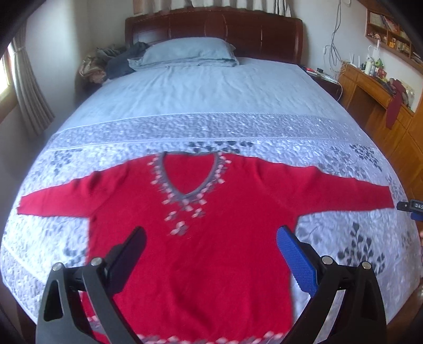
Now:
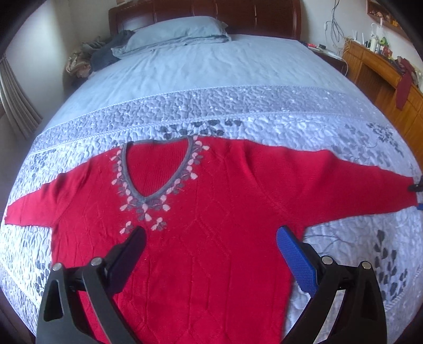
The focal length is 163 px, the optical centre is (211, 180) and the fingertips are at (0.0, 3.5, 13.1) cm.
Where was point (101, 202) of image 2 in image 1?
[142, 197]
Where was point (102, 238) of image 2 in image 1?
[147, 224]
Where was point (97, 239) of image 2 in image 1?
[142, 225]
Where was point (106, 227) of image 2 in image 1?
[150, 216]
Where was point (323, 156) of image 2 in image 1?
[310, 171]
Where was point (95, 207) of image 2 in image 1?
[137, 201]
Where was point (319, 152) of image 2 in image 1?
[308, 167]
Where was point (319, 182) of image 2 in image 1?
[307, 188]
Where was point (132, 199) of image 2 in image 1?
[173, 195]
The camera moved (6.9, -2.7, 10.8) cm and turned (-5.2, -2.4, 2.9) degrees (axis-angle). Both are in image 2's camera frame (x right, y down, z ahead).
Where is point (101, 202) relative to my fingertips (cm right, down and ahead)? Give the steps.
In image 1: (142, 197)
Lens distortion: too large to triangulate
Estimated depth ~ 25.5 cm
Right of the camera ~ -20.8 cm
Down from the camera ~ 4.2 cm
Offset = (right, down, depth) - fingertips = (-20.8, 4.2, 25.5) - (0.0, 3.5, 13.1) = (-20.8, 0.7, 12.4) cm
Would closing now pinch that exact spot? no
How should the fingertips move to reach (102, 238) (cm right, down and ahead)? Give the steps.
In image 1: (147, 224)
Lens distortion: too large to triangulate
Estimated depth ~ 21.3 cm
Right of the camera ~ -18.0 cm
Down from the camera ~ 9.6 cm
Offset = (right, down, depth) - fingertips = (-18.0, 9.6, 21.3) - (0.0, 3.5, 13.1) = (-18.0, 6.1, 8.2) cm
Would closing now pinch that exact spot? no
